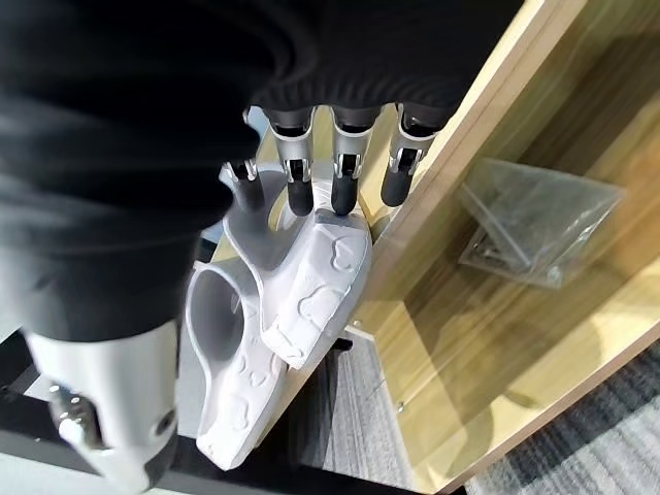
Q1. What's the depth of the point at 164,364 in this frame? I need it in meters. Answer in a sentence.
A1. It's roughly 0.073 m from the lens.

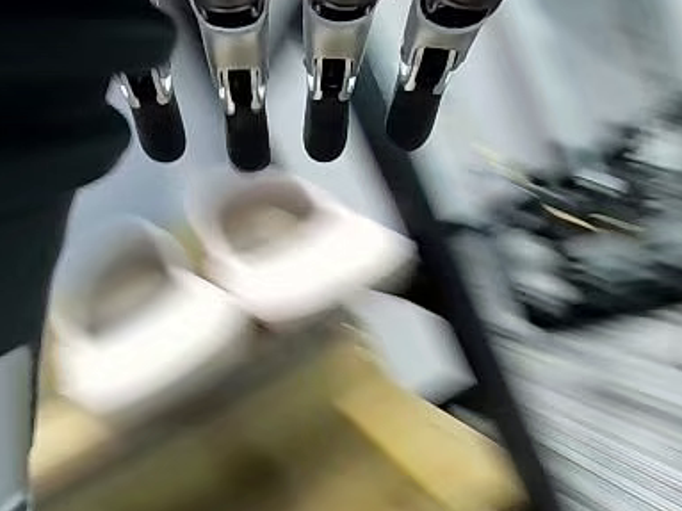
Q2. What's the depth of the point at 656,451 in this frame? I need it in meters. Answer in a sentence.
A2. It's roughly 0.932 m from the lens.

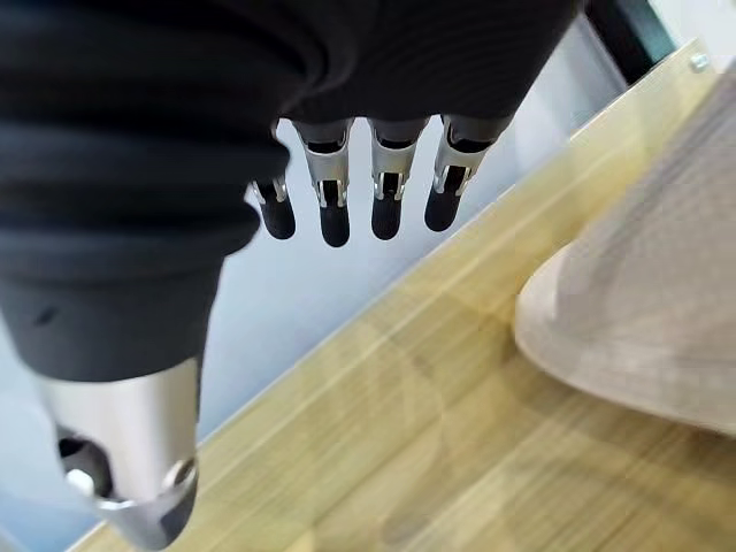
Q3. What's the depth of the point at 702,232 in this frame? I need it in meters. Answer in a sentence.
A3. It's roughly 0.106 m from the lens.

